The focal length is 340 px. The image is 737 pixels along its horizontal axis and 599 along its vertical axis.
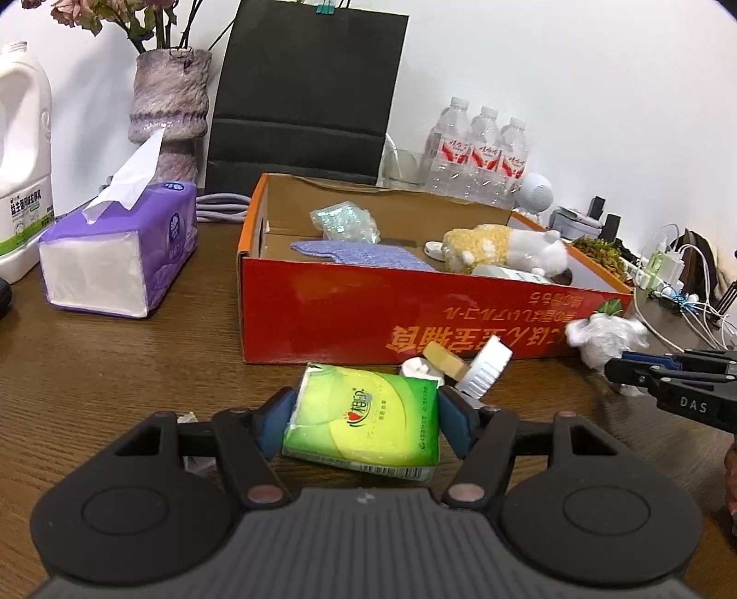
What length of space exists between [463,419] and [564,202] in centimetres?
77.7

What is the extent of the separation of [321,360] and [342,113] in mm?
386

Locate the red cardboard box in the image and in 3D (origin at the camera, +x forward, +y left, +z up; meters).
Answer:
[368, 317], at (0.199, -0.001, -0.005)

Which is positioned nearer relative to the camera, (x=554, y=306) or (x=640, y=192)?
(x=554, y=306)

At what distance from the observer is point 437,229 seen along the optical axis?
16.69 inches

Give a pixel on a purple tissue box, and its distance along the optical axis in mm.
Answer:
[120,257], 184 mm

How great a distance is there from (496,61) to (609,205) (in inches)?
18.81

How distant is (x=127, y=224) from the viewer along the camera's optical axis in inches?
7.10

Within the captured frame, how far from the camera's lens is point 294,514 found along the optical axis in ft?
0.172

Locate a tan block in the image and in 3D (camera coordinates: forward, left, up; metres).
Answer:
(444,360), at (0.206, -0.048, -0.031)

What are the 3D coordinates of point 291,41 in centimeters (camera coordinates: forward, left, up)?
(37.0, 10.7, 38.0)

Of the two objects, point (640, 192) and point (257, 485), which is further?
point (640, 192)

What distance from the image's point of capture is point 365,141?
0.463 metres

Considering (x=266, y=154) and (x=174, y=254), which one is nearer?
(x=174, y=254)

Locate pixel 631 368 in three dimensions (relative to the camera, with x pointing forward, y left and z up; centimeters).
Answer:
(19.5, -19.4, -4.3)

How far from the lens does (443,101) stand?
54.2 centimetres

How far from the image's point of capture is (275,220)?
381 mm

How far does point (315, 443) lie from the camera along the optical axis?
0.131 metres

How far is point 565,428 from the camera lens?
81mm

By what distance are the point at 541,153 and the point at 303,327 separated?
2.232 ft

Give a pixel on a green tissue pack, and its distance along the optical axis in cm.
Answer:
[363, 422], 13.8 cm
